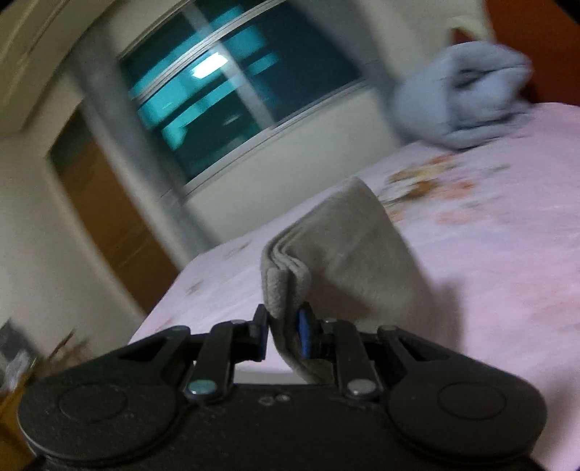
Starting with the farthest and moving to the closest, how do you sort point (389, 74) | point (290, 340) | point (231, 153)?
1. point (231, 153)
2. point (389, 74)
3. point (290, 340)

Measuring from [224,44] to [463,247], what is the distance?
6.500 feet

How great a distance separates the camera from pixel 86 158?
5.998 ft

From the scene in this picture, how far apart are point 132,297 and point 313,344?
275.0 centimetres

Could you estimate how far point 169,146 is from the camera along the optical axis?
1.84 m

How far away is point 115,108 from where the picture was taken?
59.55 inches

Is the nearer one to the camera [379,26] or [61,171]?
[379,26]

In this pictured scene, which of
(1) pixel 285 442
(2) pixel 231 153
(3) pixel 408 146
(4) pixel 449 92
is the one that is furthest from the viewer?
(2) pixel 231 153

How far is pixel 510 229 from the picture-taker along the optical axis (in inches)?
12.77

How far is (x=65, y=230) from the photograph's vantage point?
2.00m

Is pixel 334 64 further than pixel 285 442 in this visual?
Yes

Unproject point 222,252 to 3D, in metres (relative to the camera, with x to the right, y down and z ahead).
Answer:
(-0.336, 0.021, 1.387)

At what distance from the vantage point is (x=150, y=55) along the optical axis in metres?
1.53

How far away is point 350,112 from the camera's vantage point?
5.124 feet

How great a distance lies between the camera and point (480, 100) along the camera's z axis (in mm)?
595

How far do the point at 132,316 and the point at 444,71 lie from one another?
117.69 inches

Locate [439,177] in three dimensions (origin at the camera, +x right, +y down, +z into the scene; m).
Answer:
(0.426, -0.196, 0.644)

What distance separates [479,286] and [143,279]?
2.50m

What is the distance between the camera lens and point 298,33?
4.645ft

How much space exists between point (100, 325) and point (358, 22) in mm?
3157

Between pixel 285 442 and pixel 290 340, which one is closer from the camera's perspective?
pixel 285 442

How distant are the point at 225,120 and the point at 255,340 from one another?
6.336 ft

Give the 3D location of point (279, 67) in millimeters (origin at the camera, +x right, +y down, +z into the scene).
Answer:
(-45, -1226, 1542)
